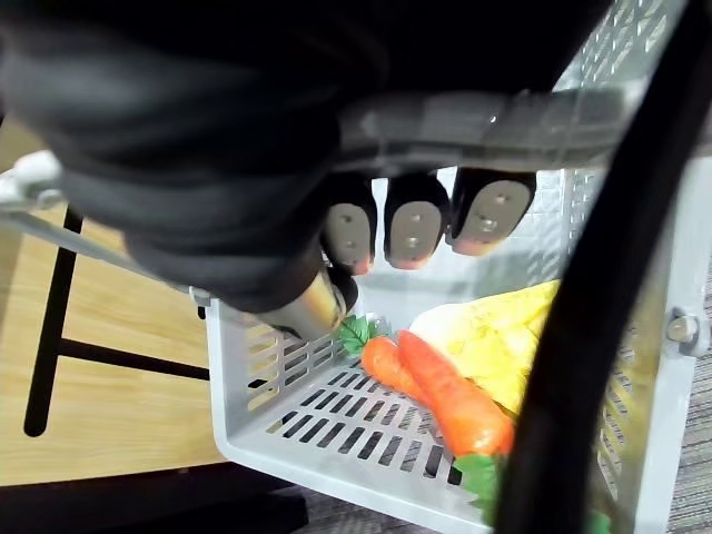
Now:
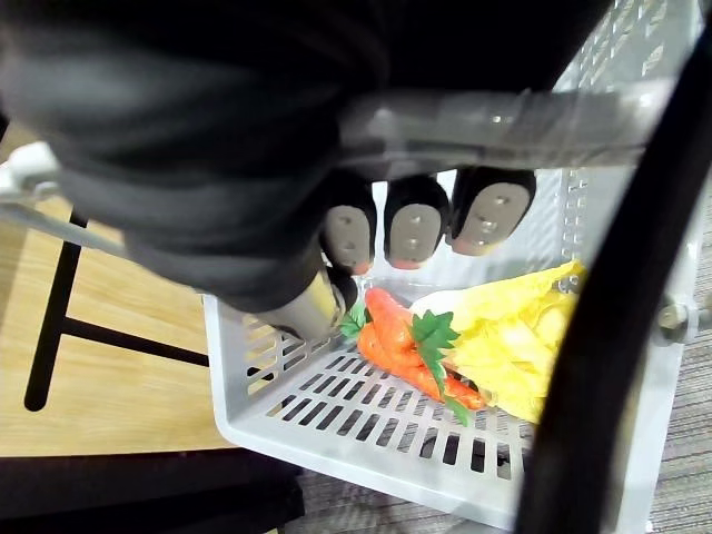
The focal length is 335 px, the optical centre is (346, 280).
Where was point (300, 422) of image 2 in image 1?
[301, 439]
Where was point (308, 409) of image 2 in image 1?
[309, 426]
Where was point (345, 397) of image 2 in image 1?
[347, 414]
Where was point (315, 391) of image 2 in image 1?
[316, 407]
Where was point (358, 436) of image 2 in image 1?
[360, 454]
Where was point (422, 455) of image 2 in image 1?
[427, 474]
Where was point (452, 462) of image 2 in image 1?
[458, 481]
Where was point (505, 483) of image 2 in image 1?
hidden
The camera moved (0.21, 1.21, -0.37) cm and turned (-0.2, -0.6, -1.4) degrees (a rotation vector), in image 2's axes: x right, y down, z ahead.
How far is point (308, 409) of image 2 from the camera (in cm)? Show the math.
In image 1: (309, 426)
Lens distortion: small
Without the rotation = (309, 426) rotated by (0.2, 0.6, 1.4) degrees = (309, 424)
Parallax in y = 424 − 409 = 15 px
Pixels from centre = 424 − 280 = 144 px
Depth = (focal length × move down − pixels from centre × move ahead) / parallax = (335 × 1.21 − 144 × (-0.37)) / 15 = (405.35 − (-53.28)) / 15 = 458.63 / 15 = 30.6 cm
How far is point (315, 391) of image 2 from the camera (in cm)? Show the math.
In image 1: (316, 407)
Lens distortion: small
Without the rotation = (316, 407) rotated by (0.2, 0.6, 1.4) degrees = (316, 405)
Parallax in y = 405 − 391 = 14 px
Pixels from centre = 405 − 280 = 125 px
Depth = (focal length × move down − pixels from centre × move ahead) / parallax = (335 × 1.21 − 125 × (-0.37)) / 14 = (405.35 − (-46.25)) / 14 = 451.6 / 14 = 32.3 cm
